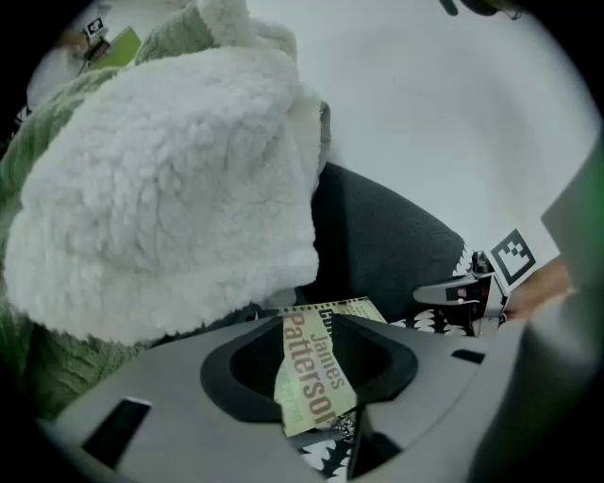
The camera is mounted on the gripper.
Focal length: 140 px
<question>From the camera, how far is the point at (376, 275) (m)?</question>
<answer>Approx. 0.290 metres</answer>
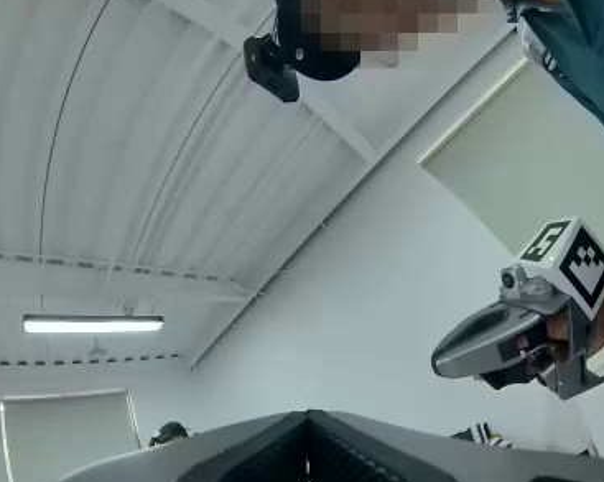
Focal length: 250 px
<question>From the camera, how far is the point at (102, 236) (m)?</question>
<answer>Approx. 1.540 metres</answer>
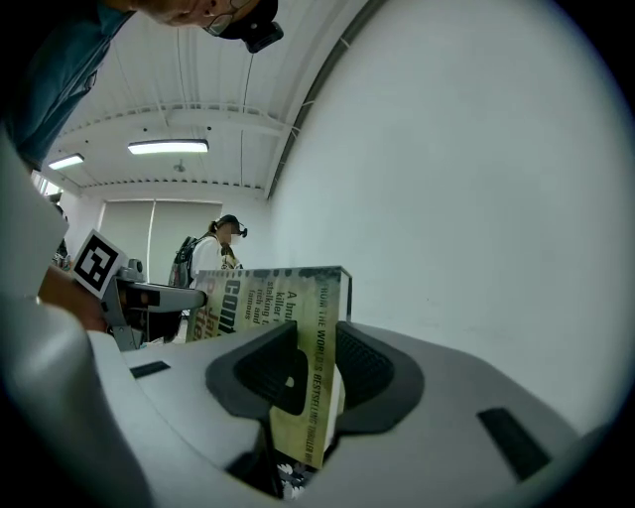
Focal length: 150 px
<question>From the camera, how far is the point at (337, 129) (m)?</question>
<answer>Approx. 0.725 metres</answer>
